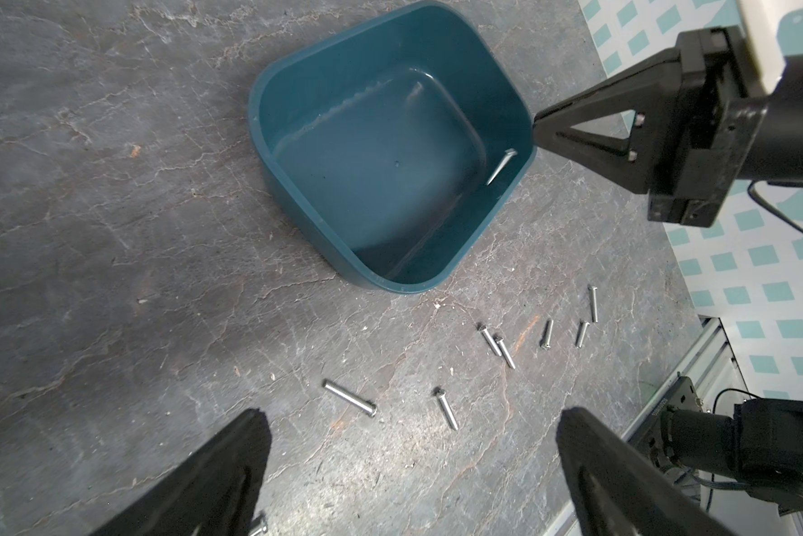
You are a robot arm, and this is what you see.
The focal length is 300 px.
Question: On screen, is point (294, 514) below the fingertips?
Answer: yes

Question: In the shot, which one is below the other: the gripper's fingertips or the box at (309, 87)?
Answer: the gripper's fingertips

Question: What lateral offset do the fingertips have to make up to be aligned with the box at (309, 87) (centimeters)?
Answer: 7.1 to the left

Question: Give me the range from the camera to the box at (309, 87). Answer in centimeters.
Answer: 21.7

